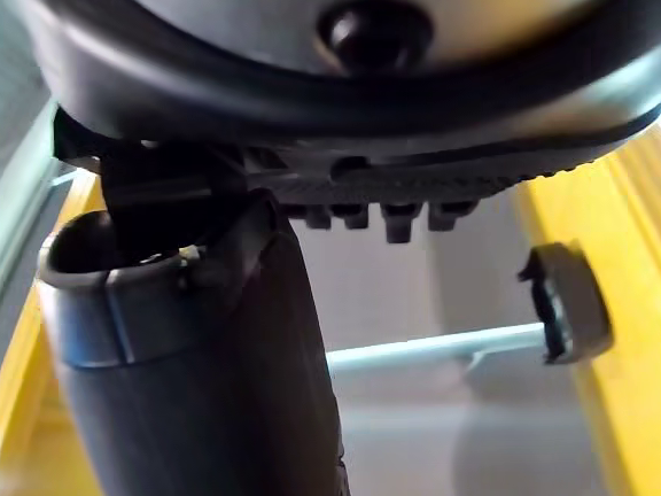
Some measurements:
### From the camera, how far is the spot at pixel (98, 136)? Reply in plain English.
About 6.4cm from the camera.

### How far apart are the spot at pixel (155, 144) and the spot at pixel (195, 438) in real space, point to point? Reply in plain English.
It comes to 5.2cm.

### how far the spot at pixel (279, 225) from the spot at pixel (308, 470)
Reply in plain English.
Around 5.4cm.

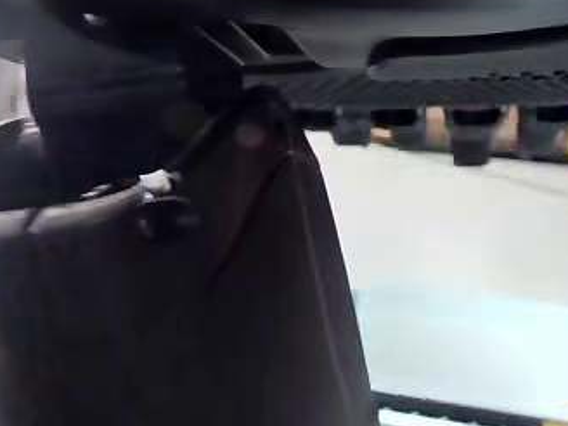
### From the camera, how far is the spot at pixel (317, 250)? Reply in plain English.
About 7.5cm from the camera.

### How far apart are the spot at pixel (99, 134) and the spot at pixel (317, 250) in real space, point to point? Reply in plain English.
It comes to 3.1cm.

### how far the spot at pixel (77, 189) from the spot at pixel (11, 56)
Reply in plain English.
Around 1.8cm.

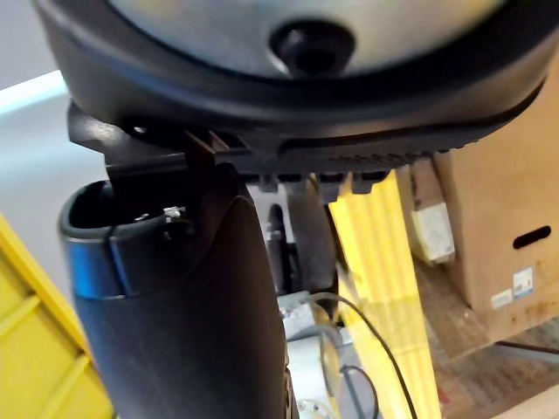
### From the camera, how far is the spot at pixel (344, 172)? Reply in plain English.
About 7.9cm from the camera.

### How far apart are the spot at pixel (344, 172) and the spot at pixel (254, 375) in real space, point to point? Reply in plain English.
It comes to 6.3cm.

### how far the spot at pixel (227, 368) from the spot at pixel (46, 23)
Reply in plain English.
Around 7.8cm.

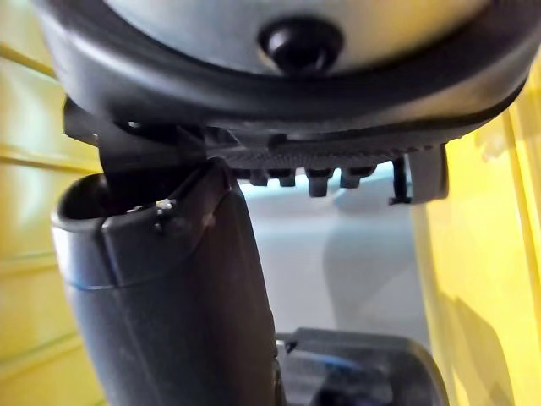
### From the camera, how far is the spot at pixel (311, 144)? Reply in plain English.
About 6.8cm from the camera.

### How far apart are the spot at pixel (212, 375) and the spot at pixel (126, 169) in real space, point to point? Reply in plain English.
It comes to 5.8cm.

### how far the spot at pixel (109, 226) from the spot at pixel (221, 140)
Reply in plain English.
Around 3.4cm.

